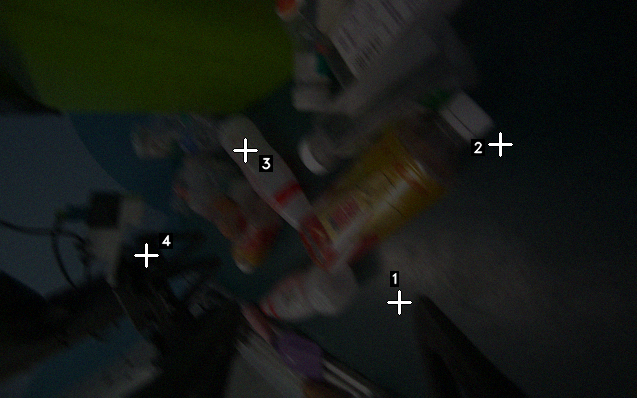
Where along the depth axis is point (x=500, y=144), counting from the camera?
Maybe 6.6 in.
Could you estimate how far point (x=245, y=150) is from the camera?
About 11.9 in from the camera.
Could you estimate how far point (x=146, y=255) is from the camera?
It's about 10.6 in away.
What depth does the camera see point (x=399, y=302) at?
Its depth is about 9.5 in.
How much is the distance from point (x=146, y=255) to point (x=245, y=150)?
The distance is about 6.6 in.
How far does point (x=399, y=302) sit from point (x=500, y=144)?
I'd say 6.8 in.
